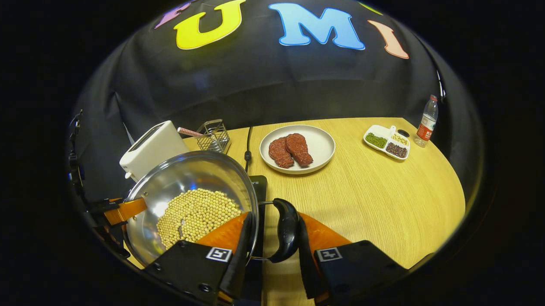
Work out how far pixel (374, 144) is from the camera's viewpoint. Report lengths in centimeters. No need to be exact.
34
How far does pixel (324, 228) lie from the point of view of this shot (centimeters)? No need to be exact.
10
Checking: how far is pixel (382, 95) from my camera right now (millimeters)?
438
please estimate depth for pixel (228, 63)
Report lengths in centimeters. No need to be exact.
41
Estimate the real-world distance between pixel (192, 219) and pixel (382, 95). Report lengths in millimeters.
808
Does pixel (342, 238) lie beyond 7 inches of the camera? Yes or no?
no
